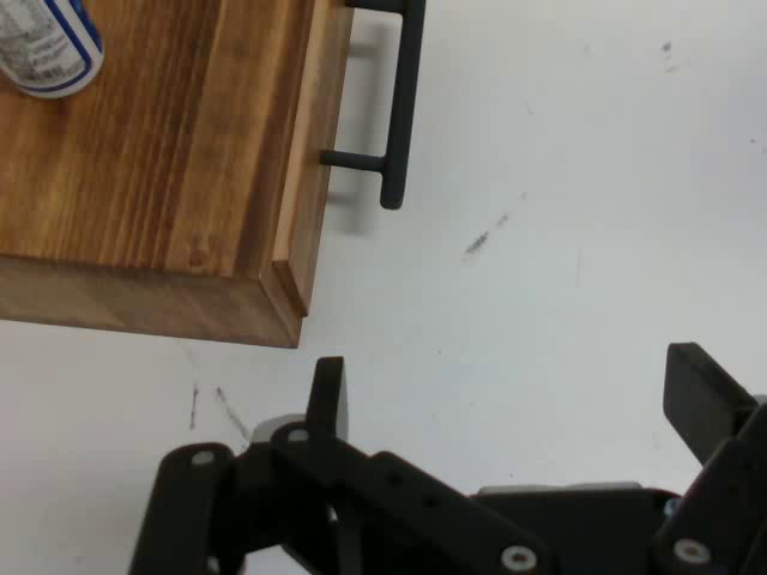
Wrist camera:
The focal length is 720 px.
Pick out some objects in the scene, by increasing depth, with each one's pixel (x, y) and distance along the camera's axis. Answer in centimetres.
white and blue can: [49, 48]; 35.6 cm
brown wooden drawer box: [182, 192]; 37.2 cm

